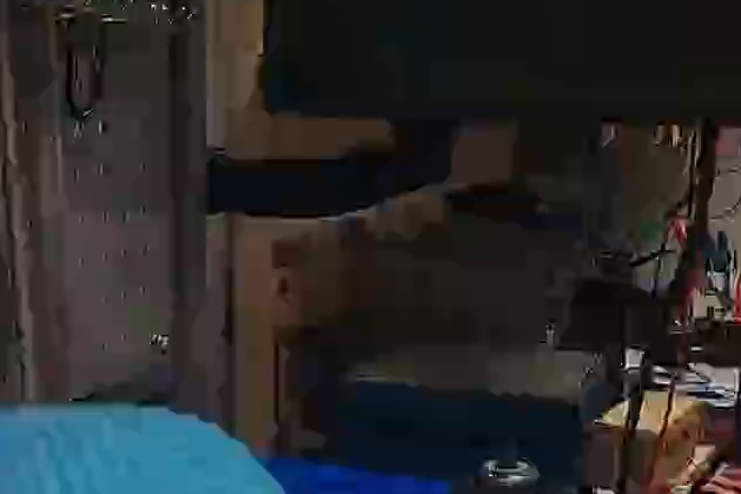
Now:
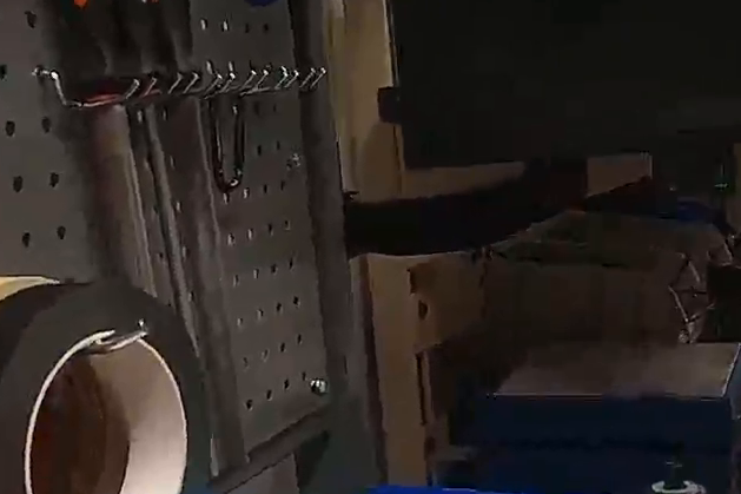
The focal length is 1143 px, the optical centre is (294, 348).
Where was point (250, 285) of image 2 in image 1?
[97, 225]
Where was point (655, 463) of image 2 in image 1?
[493, 446]
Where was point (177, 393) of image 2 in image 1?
out of view
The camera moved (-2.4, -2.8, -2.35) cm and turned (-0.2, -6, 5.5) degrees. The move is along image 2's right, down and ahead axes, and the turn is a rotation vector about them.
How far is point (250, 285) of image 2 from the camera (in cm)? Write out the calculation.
In image 1: (97, 225)
Lens distortion: small
Corrected for the turn = (97, 225) rotated by (0.2, 6, -5.5) degrees = (207, 236)
Parallax in y = 236 - 285 = -49 px
Pixels from centre = 236 - 348 = -112 px
Depth = (focal length × move down - pixels from centre × move ahead) / parallax = (1143 × (-2.8) - (-112) × (-2.35)) / (-49) = (-3200.4 - 263.2) / (-49) = -3463.6 / (-49) = 70.7 cm
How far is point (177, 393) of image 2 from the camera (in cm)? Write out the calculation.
In image 1: out of view, so can't triangulate
Depth by eye ≈ 40.3 cm
